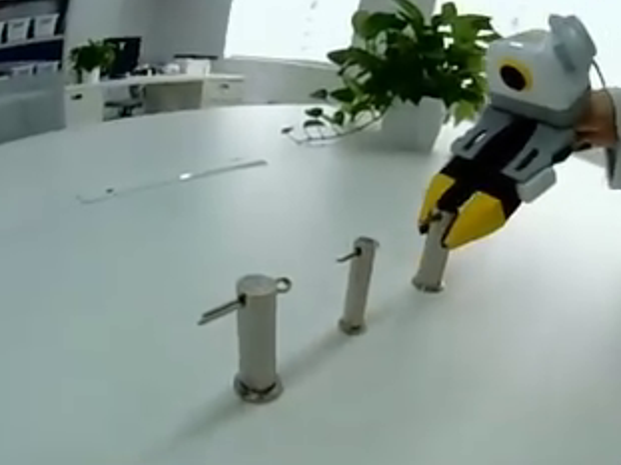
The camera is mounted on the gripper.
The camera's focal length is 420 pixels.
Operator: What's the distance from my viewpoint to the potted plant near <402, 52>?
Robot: The depth is 0.838m.
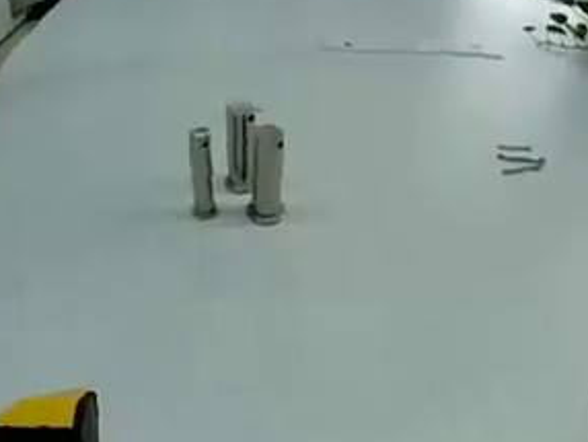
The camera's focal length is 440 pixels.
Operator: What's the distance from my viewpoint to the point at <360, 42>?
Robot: The depth is 0.559m.
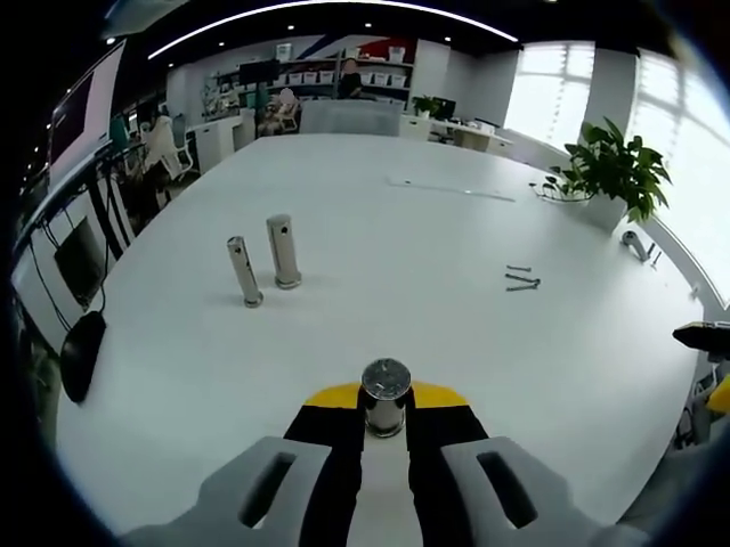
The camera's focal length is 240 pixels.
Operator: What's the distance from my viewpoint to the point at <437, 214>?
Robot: The depth is 0.349m.
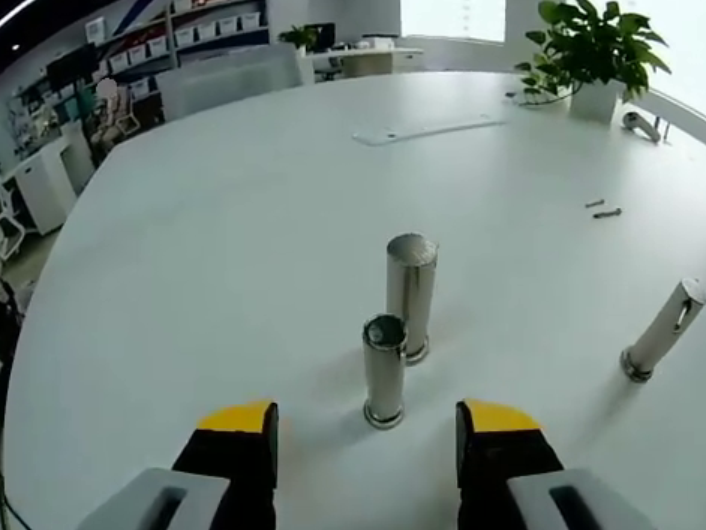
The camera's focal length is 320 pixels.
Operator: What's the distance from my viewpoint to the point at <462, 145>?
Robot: The depth is 0.370m.
